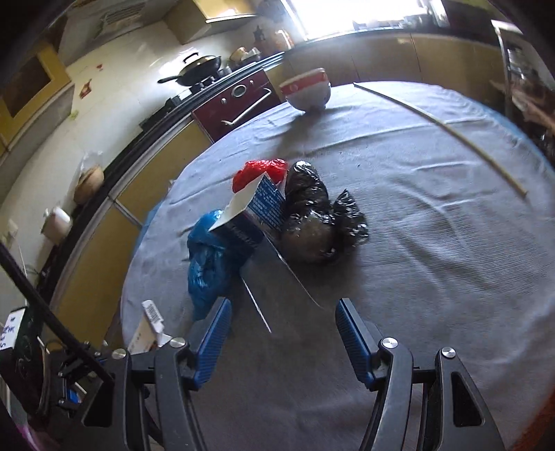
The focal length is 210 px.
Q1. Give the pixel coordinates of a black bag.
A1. (x=312, y=215)

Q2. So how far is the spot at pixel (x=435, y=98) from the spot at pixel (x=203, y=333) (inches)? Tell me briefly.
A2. Somewhere around 22.3in.

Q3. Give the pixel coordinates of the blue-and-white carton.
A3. (x=253, y=212)

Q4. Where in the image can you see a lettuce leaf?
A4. I can't tell, because I don't see any lettuce leaf.

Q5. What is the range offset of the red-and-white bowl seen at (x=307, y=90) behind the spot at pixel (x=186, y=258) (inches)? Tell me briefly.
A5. Something like 2.6in.

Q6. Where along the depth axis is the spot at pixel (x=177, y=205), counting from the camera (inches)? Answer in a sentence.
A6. Its depth is about 17.6in.

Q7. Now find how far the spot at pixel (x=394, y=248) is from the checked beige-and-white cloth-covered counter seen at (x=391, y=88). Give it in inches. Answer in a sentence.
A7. I can't see the checked beige-and-white cloth-covered counter here.

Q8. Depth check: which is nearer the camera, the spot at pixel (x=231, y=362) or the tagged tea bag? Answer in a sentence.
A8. I can't see the tagged tea bag here.

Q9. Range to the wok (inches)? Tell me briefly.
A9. About 32.6in from the camera.

